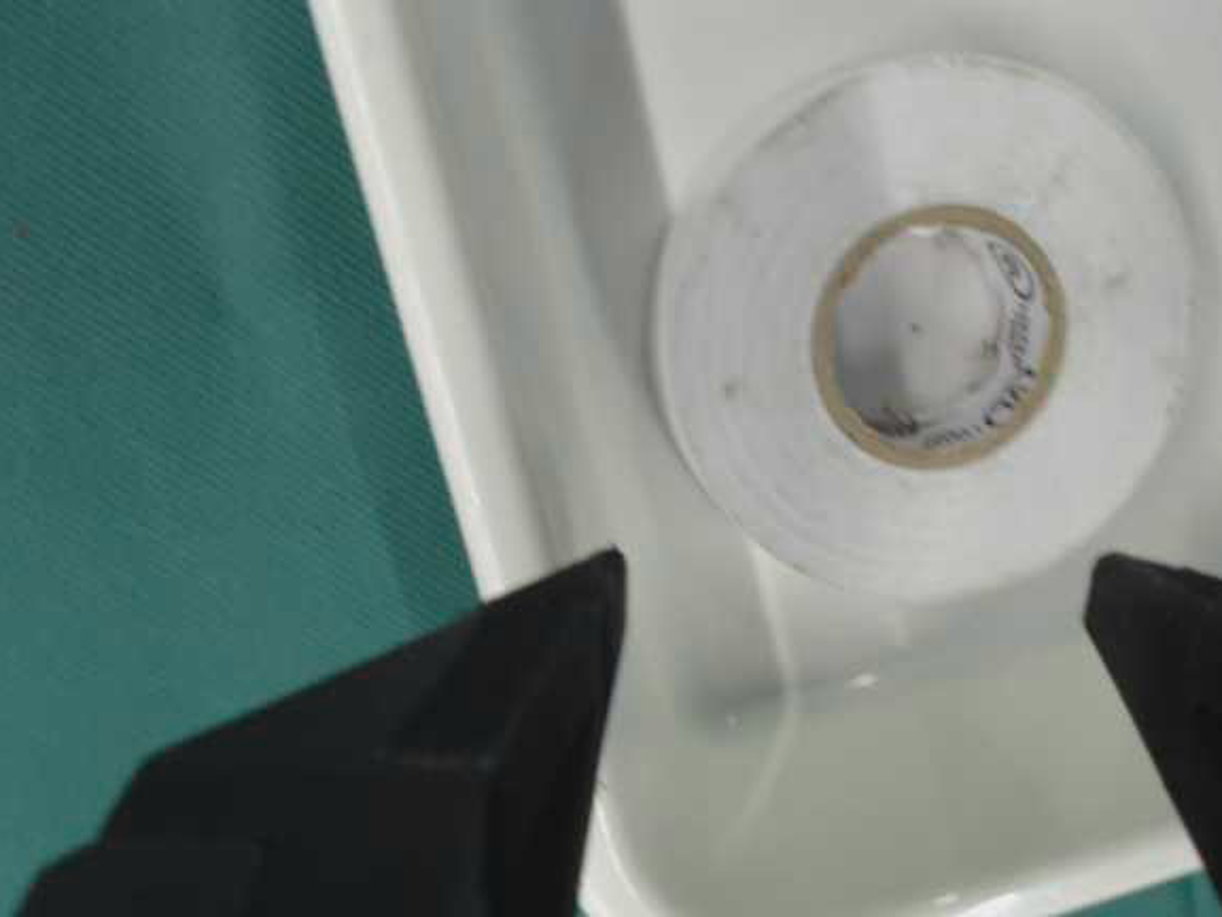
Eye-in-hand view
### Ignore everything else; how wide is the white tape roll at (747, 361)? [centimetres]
I'd put it at 7.7 centimetres.

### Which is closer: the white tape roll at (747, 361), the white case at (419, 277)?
It looks like the white case is nearer.

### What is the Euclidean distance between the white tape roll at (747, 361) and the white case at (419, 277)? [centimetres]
Roughly 5.1 centimetres.

